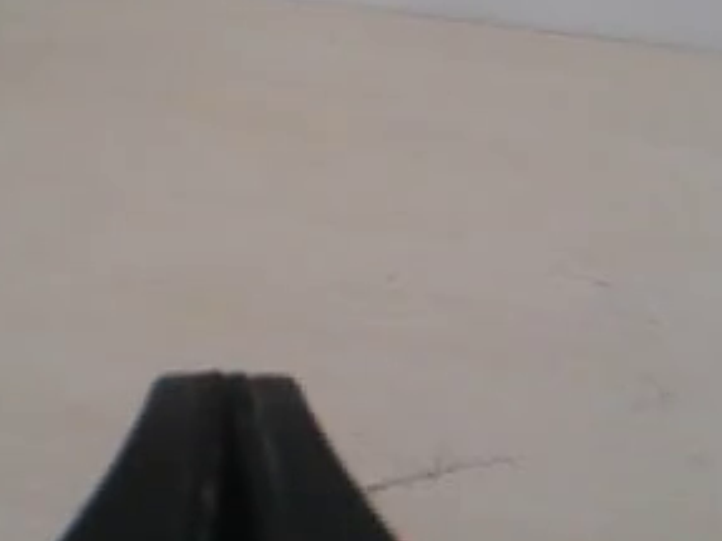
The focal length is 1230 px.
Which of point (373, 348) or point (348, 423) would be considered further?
point (373, 348)

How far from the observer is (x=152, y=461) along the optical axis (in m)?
0.10

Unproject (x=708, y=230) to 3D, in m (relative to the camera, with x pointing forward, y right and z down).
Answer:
(0.530, 0.141, -0.018)

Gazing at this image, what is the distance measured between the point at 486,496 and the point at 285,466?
0.990 ft

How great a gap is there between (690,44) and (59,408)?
1.393ft

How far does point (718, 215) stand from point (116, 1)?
319 mm

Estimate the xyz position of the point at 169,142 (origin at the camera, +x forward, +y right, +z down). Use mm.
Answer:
(535, -83, -56)

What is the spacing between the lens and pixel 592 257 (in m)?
0.50

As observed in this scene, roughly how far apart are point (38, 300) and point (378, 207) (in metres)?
0.15

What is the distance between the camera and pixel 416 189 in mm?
527

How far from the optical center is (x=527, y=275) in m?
0.49

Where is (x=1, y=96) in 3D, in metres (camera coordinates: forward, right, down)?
(0.547, -0.164, -0.078)

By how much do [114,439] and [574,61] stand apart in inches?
14.00

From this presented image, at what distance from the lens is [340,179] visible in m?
0.53

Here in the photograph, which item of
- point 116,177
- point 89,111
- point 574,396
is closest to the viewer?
point 574,396

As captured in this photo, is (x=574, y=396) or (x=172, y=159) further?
(x=172, y=159)

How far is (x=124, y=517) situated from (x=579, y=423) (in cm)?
34.7

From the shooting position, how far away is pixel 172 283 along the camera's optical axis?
455 mm

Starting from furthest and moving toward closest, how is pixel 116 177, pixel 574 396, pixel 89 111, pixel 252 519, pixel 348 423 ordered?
pixel 89 111 → pixel 116 177 → pixel 574 396 → pixel 348 423 → pixel 252 519

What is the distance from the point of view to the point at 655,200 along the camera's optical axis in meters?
0.54

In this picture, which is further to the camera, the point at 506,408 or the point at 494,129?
the point at 494,129

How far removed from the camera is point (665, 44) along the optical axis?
678 millimetres

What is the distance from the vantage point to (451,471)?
0.40 meters
